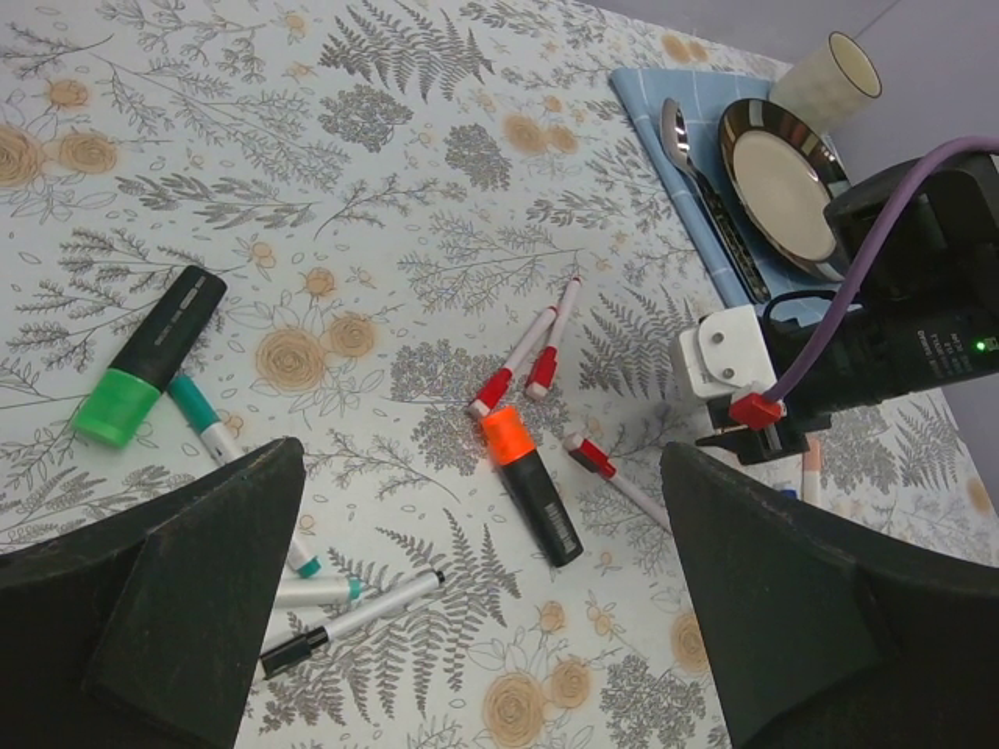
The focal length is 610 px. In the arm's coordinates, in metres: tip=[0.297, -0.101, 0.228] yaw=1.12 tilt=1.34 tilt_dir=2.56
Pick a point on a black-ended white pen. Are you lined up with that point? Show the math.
Black-ended white pen: pixel (289, 654)
Going straight down, the gripper lands at: (293, 560)
Error right in the picture ≈ 0.003 m
Error up in the picture ≈ -0.044 m
Picture right, in the arm's axes = (cos(yaw), sin(yaw)) = (cos(1.12), sin(1.12)) = (0.436, 0.900)
Picture up, in the arm's axes = (-sin(yaw), cos(yaw)) = (-0.900, 0.436)
Move = error right × picture right + error up × picture up = 0.003 × (0.436, 0.900) + (-0.044) × (-0.900, 0.436) = (0.041, -0.016) m
Goal = tip + move = (0.297, -0.101) + (0.041, -0.016) = (0.338, -0.117) m
Distance to move = √(0.041² + (-0.016)²) = 0.044 m
Lined up (within 0.02 m)? 0.044 ≥ 0.02, so no
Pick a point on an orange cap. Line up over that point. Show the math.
Orange cap: pixel (508, 437)
Going straight down, the gripper lands at: (293, 560)
Error right in the picture ≈ 0.118 m
Error up in the picture ≈ 0.082 m
Picture right, in the arm's axes = (cos(yaw), sin(yaw)) = (cos(1.12), sin(1.12)) = (0.436, 0.900)
Picture up, in the arm's axes = (-sin(yaw), cos(yaw)) = (-0.900, 0.436)
Move = error right × picture right + error up × picture up = 0.118 × (0.436, 0.900) + 0.082 × (-0.900, 0.436) = (-0.022, 0.142) m
Goal = tip + move = (0.297, -0.101) + (-0.022, 0.142) = (0.275, 0.041) m
Distance to move = √((-0.022)² + 0.142²) = 0.144 m
Lined up already (within 0.02 m)? 0.144 ≥ 0.02, so no
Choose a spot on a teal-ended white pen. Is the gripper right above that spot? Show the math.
Teal-ended white pen: pixel (184, 394)
Going straight down, the gripper lands at: (293, 560)
Error right in the picture ≈ -0.067 m
Error up in the picture ≈ 0.077 m
Picture right, in the arm's axes = (cos(yaw), sin(yaw)) = (cos(1.12), sin(1.12)) = (0.436, 0.900)
Picture up, in the arm's axes = (-sin(yaw), cos(yaw)) = (-0.900, 0.436)
Move = error right × picture right + error up × picture up = -0.067 × (0.436, 0.900) + 0.077 × (-0.900, 0.436) = (-0.099, -0.027) m
Goal = tip + move = (0.297, -0.101) + (-0.099, -0.027) = (0.198, -0.128) m
Distance to move = √((-0.099)² + (-0.027)²) = 0.103 m
Lined up (within 0.02 m)? 0.103 ≥ 0.02, so no
